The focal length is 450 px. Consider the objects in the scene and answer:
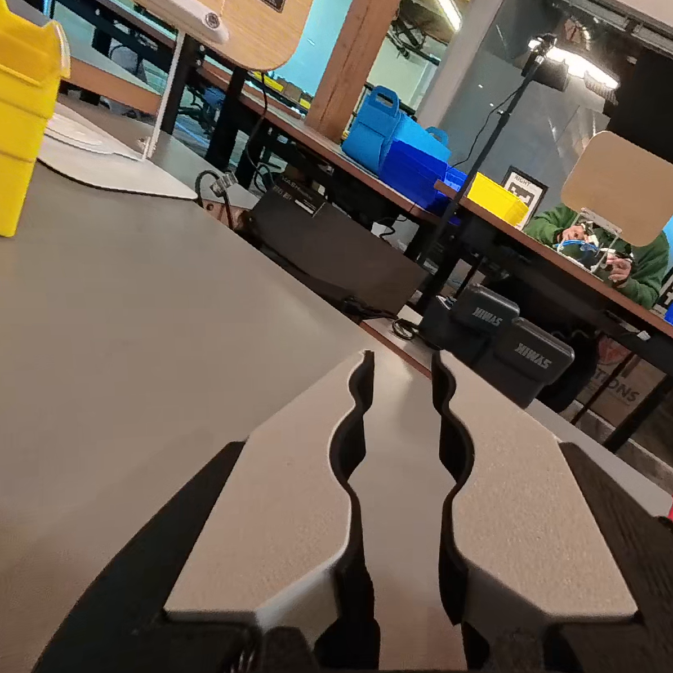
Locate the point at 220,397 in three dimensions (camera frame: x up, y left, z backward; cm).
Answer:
(-3.7, 6.2, -26.5)

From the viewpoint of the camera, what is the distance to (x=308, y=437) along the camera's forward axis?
9.7 centimetres

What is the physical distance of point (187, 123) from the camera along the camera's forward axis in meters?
5.097

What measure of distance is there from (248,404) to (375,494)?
0.296ft

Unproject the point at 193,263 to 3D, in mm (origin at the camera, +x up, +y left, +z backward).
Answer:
(55, 113, -412)

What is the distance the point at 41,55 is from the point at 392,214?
1546mm

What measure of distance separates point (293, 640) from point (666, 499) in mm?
560

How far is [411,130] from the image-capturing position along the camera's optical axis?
2.098 metres

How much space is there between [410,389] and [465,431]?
11.86 inches

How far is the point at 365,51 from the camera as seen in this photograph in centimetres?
280.8

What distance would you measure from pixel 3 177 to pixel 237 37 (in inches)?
12.20

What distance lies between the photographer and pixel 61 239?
34.7 cm

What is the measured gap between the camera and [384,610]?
0.586 ft

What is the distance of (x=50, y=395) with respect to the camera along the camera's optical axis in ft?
0.705

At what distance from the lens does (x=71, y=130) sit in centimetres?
53.8

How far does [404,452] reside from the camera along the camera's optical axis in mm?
296

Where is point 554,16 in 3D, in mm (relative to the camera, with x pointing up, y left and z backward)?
(2364, -1674, -3539)
